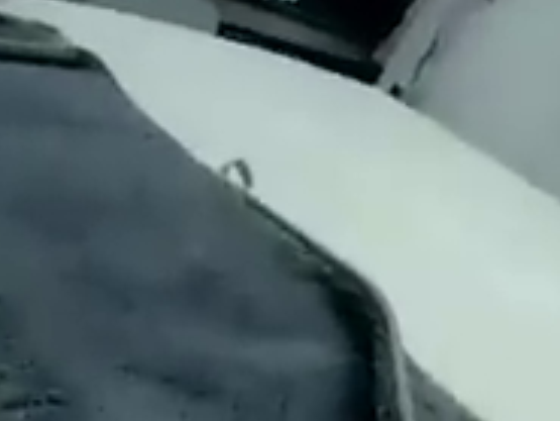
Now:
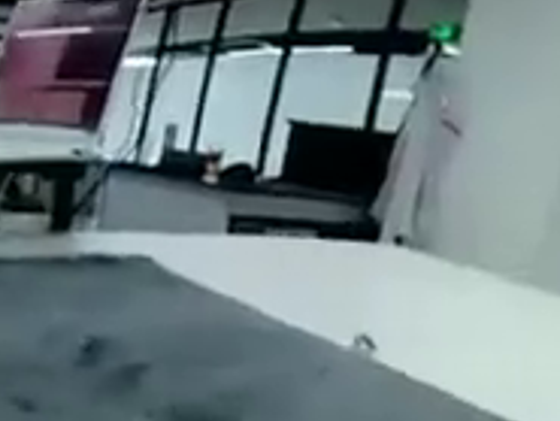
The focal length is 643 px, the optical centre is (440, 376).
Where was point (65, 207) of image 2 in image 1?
out of view
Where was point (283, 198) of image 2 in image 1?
[284, 19]
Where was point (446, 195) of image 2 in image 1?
[457, 59]
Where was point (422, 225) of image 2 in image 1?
[422, 82]
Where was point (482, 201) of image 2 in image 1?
[493, 77]
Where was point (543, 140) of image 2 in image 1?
out of view
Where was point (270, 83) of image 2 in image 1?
out of view
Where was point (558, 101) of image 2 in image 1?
out of view
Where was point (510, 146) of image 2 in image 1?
[539, 31]
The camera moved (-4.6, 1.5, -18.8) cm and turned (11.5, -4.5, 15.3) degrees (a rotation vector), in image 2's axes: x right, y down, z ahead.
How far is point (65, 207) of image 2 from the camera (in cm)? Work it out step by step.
Match in image 1: out of view, so can't triangulate
Depth by eye ≈ 89.0 cm
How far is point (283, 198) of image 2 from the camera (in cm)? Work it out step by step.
Match in image 1: (284, 19)
Lens distortion: too large to triangulate
Depth by eye ≈ 266.1 cm
